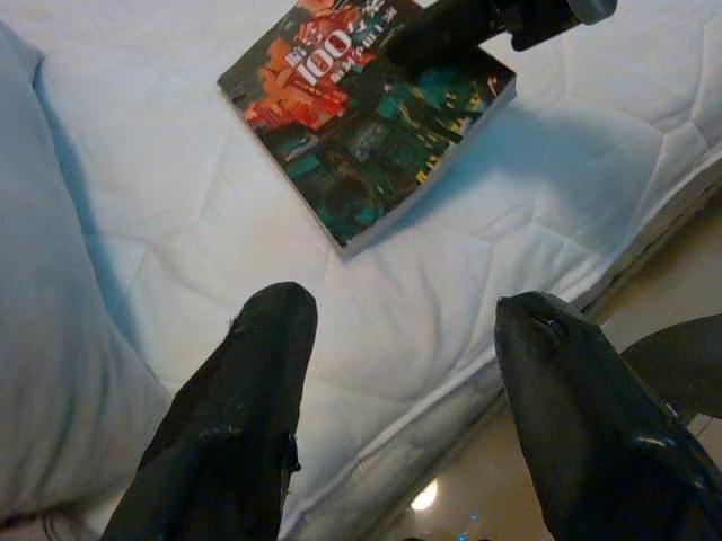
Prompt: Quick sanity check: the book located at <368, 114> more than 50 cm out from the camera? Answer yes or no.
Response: No.

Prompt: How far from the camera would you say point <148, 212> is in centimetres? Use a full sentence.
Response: Measured from the camera, point <148, 212> is 34 cm away.

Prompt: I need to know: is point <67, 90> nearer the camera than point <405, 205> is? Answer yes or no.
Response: No.

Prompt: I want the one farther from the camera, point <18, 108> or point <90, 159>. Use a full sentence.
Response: Given point <18, 108> and point <90, 159>, the farther one from the lens is point <90, 159>.

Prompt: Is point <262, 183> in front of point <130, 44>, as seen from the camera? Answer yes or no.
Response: Yes.

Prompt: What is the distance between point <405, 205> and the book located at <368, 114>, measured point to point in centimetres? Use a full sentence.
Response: The real-world distance between point <405, 205> and the book located at <368, 114> is approximately 7 cm.

